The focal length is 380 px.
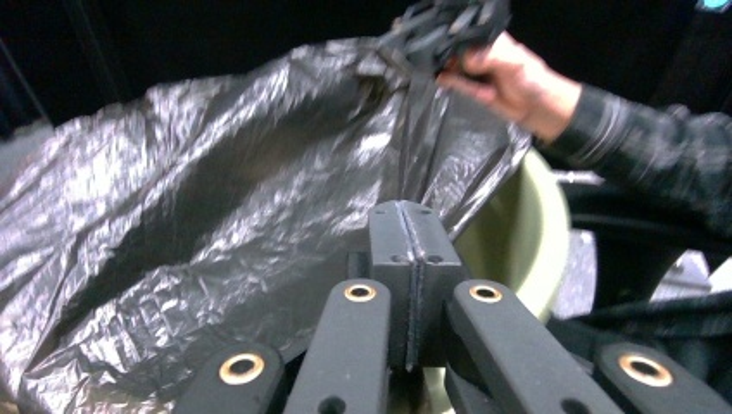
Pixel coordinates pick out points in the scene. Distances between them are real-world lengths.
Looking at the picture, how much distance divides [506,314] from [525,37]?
1.295 meters

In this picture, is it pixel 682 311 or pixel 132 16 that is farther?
pixel 132 16

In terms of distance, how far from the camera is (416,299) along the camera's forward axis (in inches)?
3.25

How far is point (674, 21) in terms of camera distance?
1.056m

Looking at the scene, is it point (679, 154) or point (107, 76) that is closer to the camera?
point (679, 154)

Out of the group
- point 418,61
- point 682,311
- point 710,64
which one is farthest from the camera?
point 710,64

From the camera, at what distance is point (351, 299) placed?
0.231ft

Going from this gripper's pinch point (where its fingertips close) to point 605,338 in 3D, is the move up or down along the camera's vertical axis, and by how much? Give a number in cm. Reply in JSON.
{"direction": "down", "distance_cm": 13.7}

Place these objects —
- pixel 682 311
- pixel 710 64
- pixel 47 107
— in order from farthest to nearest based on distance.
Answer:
pixel 47 107
pixel 710 64
pixel 682 311

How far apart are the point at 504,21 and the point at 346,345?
1.095 ft

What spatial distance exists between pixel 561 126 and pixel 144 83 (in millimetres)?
1616

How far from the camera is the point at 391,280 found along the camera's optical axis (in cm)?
8.2

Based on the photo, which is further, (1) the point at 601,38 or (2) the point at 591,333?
(1) the point at 601,38

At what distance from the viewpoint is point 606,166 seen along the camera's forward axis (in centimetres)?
39.7

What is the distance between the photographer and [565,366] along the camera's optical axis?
0.172ft

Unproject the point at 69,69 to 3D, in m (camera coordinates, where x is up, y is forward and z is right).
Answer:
(0.489, 1.319, -1.052)

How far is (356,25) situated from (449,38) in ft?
3.372

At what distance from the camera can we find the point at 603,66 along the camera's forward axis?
1.150m

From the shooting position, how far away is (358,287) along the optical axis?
0.074 m

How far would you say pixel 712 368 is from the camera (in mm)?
332

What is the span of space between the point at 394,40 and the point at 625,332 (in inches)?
16.24

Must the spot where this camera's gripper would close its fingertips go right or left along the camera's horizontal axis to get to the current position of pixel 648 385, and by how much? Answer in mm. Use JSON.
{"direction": "right", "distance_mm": 29}

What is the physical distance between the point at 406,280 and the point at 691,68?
1451mm

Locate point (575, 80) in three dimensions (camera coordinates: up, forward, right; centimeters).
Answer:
(40.6, 118.7, 66.8)

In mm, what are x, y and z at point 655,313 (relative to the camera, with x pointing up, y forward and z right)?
(-112, 395, 307)

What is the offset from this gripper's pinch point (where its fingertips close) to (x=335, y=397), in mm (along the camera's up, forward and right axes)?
(-17, -65, -14)

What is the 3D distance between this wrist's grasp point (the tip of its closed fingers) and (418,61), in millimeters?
219
